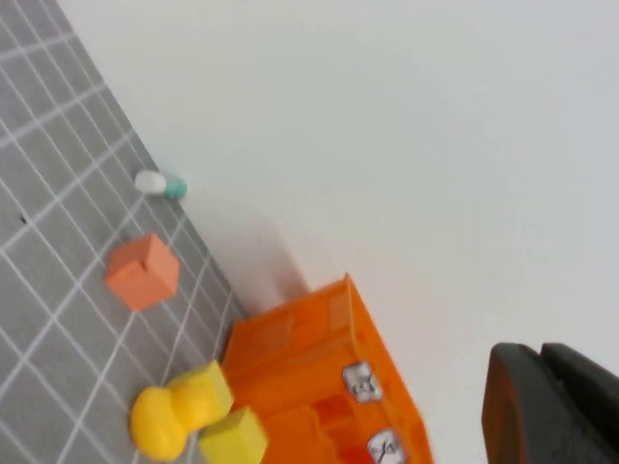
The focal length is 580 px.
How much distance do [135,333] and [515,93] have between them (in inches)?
16.05

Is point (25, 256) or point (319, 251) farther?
point (319, 251)

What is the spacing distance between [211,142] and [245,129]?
0.037 meters

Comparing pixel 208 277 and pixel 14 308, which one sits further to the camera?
pixel 208 277

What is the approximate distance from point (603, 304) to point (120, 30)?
57.5cm

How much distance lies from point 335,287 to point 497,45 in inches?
10.77

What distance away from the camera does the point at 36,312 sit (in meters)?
0.344

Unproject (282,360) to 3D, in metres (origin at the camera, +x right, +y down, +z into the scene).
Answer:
(-0.019, 0.101, 0.490)

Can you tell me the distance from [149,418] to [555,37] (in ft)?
1.565

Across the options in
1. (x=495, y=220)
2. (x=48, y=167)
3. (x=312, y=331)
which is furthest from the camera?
(x=495, y=220)

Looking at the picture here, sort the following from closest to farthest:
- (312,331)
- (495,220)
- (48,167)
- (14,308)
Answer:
(14,308)
(48,167)
(312,331)
(495,220)

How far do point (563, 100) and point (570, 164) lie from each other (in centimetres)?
6.6

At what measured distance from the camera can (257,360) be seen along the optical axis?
1.670 feet

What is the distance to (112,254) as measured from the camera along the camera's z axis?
1.453ft

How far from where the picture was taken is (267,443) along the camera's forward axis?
1.625ft

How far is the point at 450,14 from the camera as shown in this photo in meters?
0.539

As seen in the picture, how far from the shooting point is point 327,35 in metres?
0.548

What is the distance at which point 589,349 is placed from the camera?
0.671m

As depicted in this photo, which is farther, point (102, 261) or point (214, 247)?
point (214, 247)

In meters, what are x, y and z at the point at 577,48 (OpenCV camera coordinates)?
(0.252, -0.177, 0.545)

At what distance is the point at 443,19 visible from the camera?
0.540 metres

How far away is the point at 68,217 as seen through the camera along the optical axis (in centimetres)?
41.5

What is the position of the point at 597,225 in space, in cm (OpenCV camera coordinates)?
(30.2, -1.4, 61.1)
